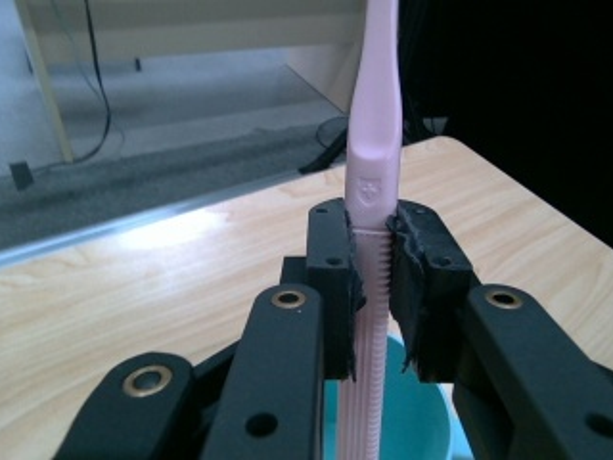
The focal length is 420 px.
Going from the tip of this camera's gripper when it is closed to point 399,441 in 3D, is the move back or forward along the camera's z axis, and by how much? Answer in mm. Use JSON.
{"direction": "forward", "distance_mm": 103}

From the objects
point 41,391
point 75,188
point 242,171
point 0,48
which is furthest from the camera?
point 0,48

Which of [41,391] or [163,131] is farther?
[163,131]

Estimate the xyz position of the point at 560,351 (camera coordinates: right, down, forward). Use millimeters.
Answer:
(38, 18, 59)

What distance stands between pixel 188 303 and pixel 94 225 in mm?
1025

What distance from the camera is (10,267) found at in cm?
32.0

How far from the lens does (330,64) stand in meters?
1.921

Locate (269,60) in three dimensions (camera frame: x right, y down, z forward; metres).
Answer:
(-0.190, -0.876, 2.158)

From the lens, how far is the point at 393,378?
211mm

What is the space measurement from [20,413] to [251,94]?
5.880 feet

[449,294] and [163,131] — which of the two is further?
[163,131]

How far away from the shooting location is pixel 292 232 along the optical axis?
388 millimetres

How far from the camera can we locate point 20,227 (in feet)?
3.811

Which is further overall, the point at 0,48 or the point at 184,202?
the point at 0,48

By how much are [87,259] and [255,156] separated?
49.81 inches

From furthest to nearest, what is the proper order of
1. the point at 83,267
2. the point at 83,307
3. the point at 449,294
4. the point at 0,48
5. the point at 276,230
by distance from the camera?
1. the point at 0,48
2. the point at 276,230
3. the point at 83,267
4. the point at 83,307
5. the point at 449,294

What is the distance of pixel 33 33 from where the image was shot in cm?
128.2

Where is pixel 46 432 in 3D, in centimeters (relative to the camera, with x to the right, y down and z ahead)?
(-14.7, 11.5, 24.3)

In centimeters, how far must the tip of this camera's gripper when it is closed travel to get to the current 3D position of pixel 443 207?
36.5

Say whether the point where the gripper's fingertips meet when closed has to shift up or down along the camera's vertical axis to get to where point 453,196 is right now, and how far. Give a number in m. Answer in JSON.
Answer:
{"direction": "up", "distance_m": 0.046}

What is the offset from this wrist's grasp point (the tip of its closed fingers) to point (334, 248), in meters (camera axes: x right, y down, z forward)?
(-0.010, -0.004, -0.028)

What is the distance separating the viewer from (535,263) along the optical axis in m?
0.406

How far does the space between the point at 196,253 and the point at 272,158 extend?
1256 mm

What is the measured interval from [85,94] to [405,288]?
1885 mm

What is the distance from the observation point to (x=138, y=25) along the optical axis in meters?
1.415

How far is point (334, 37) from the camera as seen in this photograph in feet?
5.846

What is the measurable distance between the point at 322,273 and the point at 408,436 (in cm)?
16.8
